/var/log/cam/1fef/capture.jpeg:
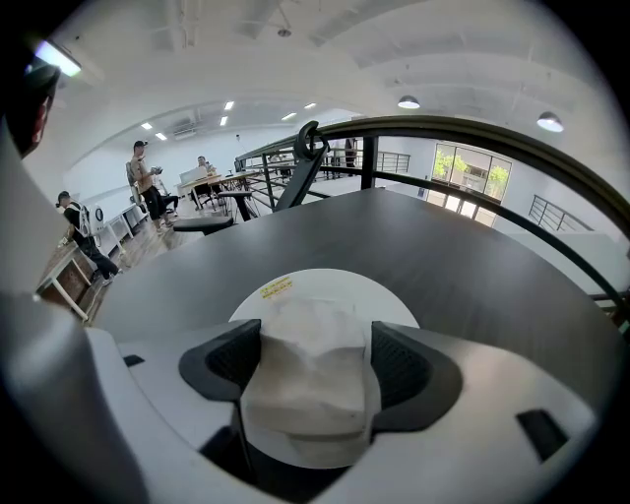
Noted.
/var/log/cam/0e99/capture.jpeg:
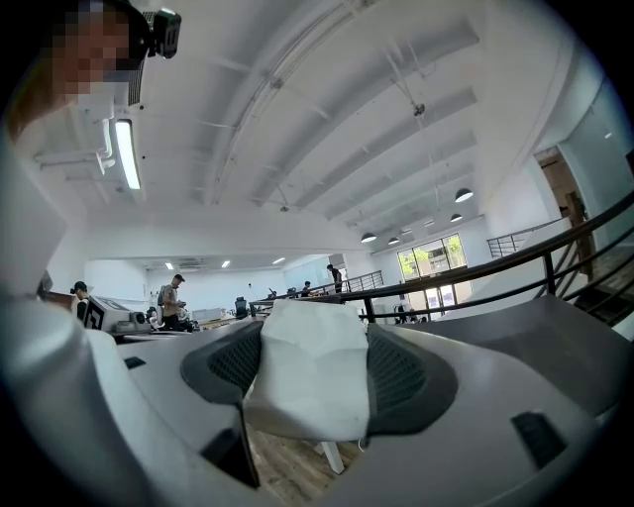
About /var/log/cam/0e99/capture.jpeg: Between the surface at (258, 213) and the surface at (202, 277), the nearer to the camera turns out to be the surface at (258, 213).
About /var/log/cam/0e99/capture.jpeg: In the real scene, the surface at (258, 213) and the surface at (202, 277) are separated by 191.0 inches, point to point.
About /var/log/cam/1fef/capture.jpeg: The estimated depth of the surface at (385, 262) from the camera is 7.3 inches.
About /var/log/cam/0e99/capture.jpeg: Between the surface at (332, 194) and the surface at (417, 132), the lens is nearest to the surface at (417, 132).
